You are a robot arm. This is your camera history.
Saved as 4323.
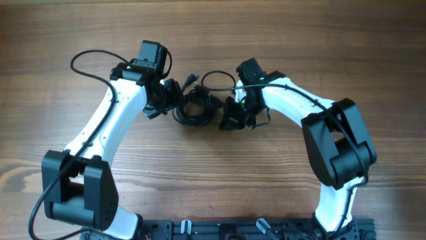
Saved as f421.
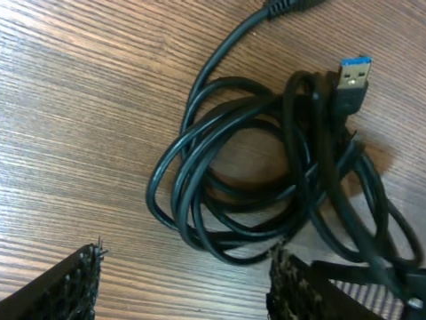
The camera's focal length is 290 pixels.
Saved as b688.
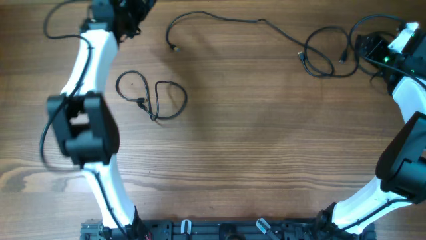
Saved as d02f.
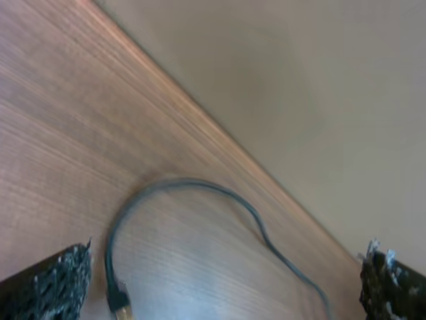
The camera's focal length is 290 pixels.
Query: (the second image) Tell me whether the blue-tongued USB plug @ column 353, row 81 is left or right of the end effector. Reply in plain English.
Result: Relative to my fingers, the blue-tongued USB plug @ column 353, row 81 is on my right.
